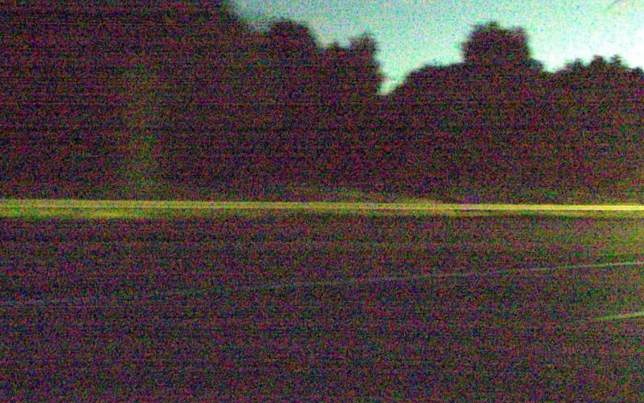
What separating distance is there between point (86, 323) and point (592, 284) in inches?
342

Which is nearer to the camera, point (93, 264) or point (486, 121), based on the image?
point (93, 264)

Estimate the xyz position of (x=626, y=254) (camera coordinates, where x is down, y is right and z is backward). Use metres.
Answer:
(1.22, 7.16, -18.62)

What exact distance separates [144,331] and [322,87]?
67.4 metres

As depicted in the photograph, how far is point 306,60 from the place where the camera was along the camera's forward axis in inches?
3163

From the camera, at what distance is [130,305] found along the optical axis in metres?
8.29

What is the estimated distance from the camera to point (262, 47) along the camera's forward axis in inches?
2381

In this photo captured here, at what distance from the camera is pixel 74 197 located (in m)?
34.4

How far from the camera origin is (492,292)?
11.0m

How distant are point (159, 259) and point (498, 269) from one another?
22.2 feet

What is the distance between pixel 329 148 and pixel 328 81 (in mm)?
7237

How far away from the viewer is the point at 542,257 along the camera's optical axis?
55.7 feet

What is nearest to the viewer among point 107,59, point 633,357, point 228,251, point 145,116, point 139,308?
point 633,357

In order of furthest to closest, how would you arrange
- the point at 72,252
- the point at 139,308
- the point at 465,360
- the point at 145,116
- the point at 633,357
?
the point at 145,116, the point at 72,252, the point at 139,308, the point at 633,357, the point at 465,360

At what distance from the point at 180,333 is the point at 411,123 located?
70.2 m

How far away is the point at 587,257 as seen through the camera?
57.9 ft

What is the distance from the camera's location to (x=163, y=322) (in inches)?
293

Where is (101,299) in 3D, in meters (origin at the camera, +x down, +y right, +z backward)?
(1.20, -2.78, -8.62)

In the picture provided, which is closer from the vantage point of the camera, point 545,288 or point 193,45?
point 545,288

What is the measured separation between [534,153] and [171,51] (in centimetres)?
3985

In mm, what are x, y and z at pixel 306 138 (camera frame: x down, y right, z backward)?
(-5945, -1663, -69807)

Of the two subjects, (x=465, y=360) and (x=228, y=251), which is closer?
(x=465, y=360)

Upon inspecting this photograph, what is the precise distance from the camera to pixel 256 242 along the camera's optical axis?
12058mm
